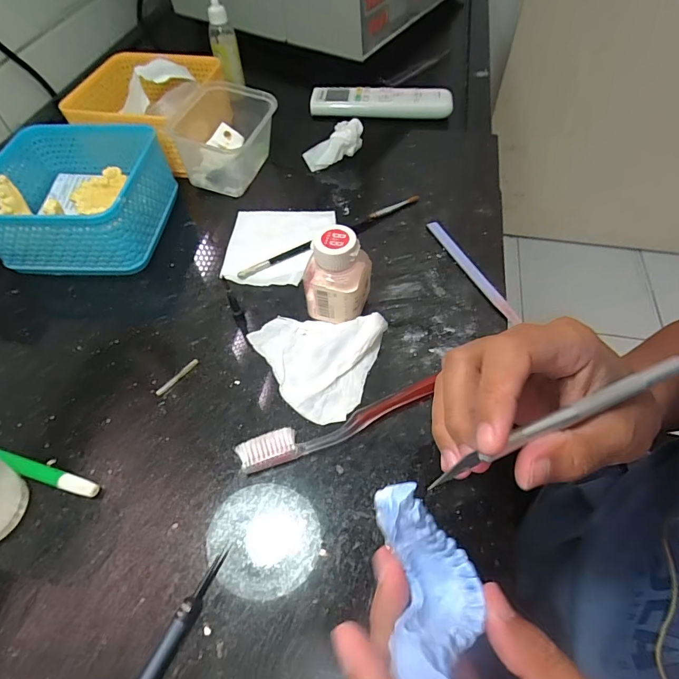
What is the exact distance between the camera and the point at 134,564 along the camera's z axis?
231mm

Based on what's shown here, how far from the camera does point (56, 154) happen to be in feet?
1.30

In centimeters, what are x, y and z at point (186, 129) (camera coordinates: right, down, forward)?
(-14.8, -20.4, 39.9)

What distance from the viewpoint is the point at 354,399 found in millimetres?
283

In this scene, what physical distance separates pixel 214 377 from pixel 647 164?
1.54m

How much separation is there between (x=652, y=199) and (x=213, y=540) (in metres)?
1.64

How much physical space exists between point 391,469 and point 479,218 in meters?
0.25

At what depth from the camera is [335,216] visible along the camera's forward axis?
391mm

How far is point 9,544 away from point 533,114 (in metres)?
1.30

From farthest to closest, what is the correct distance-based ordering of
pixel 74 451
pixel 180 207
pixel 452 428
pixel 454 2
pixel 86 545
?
pixel 454 2 > pixel 180 207 > pixel 74 451 > pixel 86 545 > pixel 452 428

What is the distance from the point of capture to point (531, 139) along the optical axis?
113.2cm

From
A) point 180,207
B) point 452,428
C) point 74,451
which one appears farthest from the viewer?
point 180,207

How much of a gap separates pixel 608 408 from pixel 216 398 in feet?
0.76

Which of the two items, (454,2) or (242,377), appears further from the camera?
(454,2)

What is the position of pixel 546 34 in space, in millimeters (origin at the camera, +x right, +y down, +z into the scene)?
(464, -683, 919)

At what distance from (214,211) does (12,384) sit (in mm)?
226

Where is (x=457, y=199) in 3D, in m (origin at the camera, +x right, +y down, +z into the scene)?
(0.114, -0.136, 0.400)

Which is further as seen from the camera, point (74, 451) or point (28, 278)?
point (28, 278)

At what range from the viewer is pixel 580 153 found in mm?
1223

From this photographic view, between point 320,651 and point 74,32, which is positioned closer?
point 320,651

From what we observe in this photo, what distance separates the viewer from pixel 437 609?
0.553 ft

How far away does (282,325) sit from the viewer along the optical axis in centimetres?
31.4

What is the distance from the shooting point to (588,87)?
107.6 centimetres
